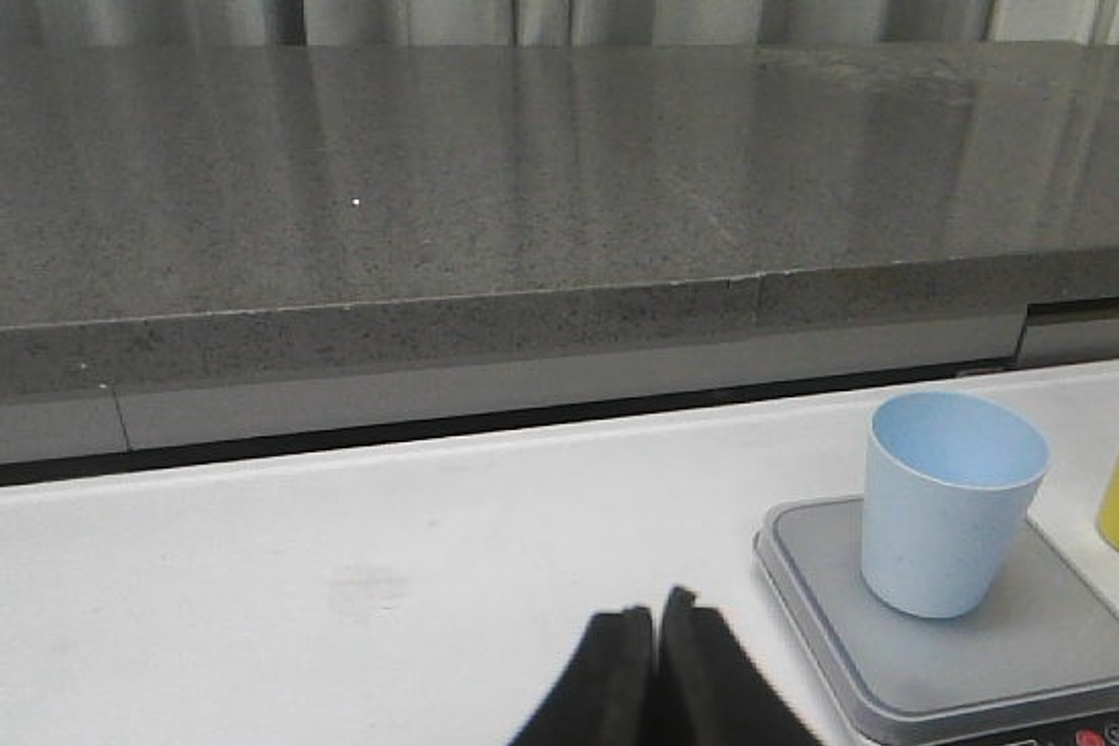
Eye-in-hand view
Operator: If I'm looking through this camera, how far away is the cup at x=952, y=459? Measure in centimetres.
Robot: 46
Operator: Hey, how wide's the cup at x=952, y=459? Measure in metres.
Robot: 0.07
